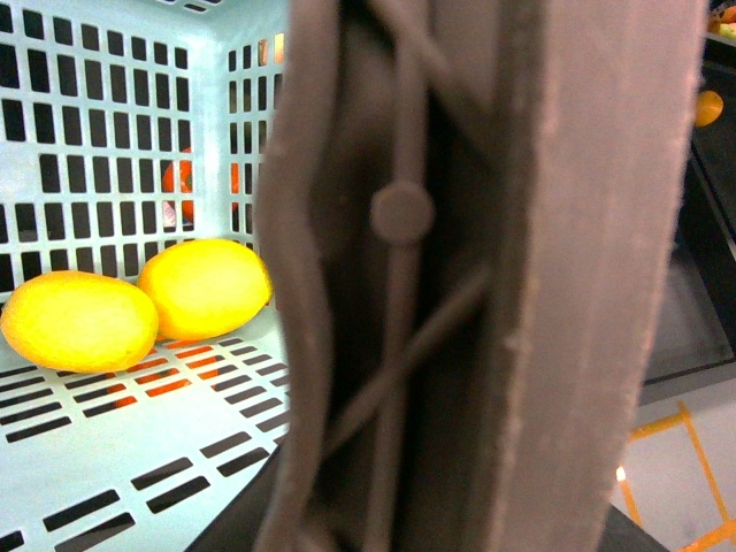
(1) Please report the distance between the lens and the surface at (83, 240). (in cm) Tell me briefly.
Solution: Looks like 27.5 cm.
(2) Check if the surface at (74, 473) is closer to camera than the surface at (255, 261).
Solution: Yes.
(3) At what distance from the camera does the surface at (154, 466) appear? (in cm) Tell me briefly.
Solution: 19.5 cm, roughly.
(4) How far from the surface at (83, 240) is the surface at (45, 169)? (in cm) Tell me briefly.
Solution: ~4.4 cm
